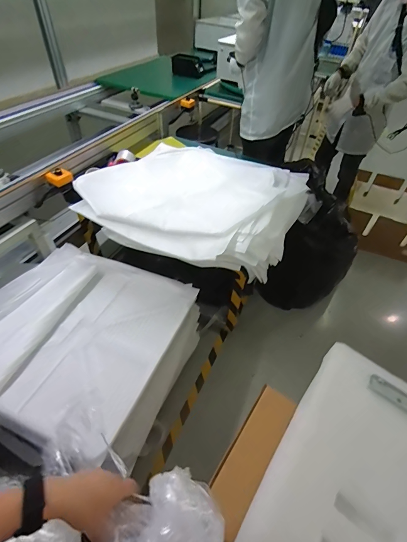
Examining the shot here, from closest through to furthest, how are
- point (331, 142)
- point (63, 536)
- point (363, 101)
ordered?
point (63, 536) < point (363, 101) < point (331, 142)

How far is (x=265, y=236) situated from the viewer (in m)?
1.111

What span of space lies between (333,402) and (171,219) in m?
0.881

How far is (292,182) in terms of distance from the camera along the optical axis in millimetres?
1457

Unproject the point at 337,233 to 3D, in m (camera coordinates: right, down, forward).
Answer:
(0.821, -0.227, 1.745)

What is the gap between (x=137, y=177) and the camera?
4.487 ft

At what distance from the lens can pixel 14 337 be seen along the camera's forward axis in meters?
1.118

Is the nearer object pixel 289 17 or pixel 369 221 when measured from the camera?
pixel 289 17

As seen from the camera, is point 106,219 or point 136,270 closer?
point 106,219

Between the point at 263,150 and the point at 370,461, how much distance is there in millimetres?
1730

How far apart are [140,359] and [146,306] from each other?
0.239m

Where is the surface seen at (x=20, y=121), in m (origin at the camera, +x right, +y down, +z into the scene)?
(-1.208, -0.990, 1.980)

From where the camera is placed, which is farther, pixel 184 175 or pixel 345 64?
pixel 345 64

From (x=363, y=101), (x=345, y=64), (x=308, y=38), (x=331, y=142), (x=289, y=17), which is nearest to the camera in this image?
(x=289, y=17)

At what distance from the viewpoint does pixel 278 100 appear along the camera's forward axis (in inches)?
62.77

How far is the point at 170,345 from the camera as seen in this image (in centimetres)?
119.2

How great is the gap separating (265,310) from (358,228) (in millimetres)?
1162

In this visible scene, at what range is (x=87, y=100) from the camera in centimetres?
228.2

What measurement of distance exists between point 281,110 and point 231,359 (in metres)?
1.458

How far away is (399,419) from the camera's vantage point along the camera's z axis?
0.723m

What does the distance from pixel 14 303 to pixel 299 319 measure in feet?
5.368

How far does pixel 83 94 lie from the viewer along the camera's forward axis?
2282 mm

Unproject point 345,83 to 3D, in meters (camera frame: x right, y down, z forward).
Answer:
(1.004, -1.328, 2.017)
